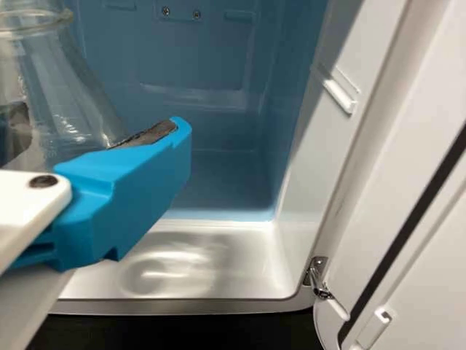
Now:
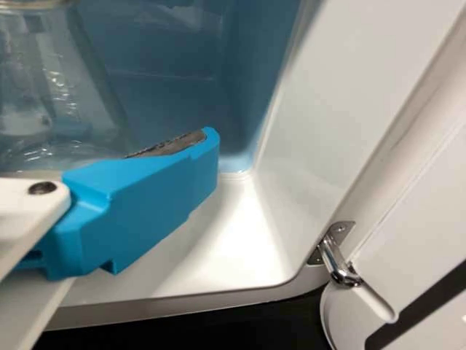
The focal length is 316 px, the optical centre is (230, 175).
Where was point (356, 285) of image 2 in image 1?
[328, 297]
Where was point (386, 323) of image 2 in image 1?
[345, 321]
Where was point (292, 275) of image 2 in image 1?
[293, 292]
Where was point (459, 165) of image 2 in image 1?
[360, 222]
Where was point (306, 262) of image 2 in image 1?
[302, 282]
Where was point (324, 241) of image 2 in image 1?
[310, 268]
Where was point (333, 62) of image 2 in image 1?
[309, 160]
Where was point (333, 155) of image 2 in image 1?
[309, 213]
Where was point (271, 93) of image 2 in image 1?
[284, 171]
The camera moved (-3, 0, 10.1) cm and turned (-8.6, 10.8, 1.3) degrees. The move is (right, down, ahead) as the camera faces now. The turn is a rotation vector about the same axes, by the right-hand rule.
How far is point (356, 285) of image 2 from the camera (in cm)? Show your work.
Same point in image 1: (328, 297)
Lens distortion: small
Without the rotation = (328, 297) rotated by (8.6, -10.8, -1.3) degrees = (265, 240)
Parallax in x = 265 - 356 = -91 px
Pixels from centre = 265 - 230 = 35 px
Depth = (focal length * move right - pixels from centre * move ahead) / parallax = (316 * (-3) - 35 * 10.1) / (-91) = (-948 - 353.5) / (-91) = -1301.5 / (-91) = 14.3 cm
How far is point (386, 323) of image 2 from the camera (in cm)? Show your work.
Same point in image 1: (345, 321)
Lens distortion: small
Without the rotation = (345, 321) rotated by (8.6, -10.8, -1.3) degrees = (279, 260)
Parallax in x = 279 - 386 = -107 px
Pixels from centre = 279 - 230 = 49 px
Depth = (focal length * move right - pixels from centre * move ahead) / parallax = (316 * (-3) - 49 * 10.1) / (-107) = (-948 - 494.9) / (-107) = -1442.9 / (-107) = 13.5 cm
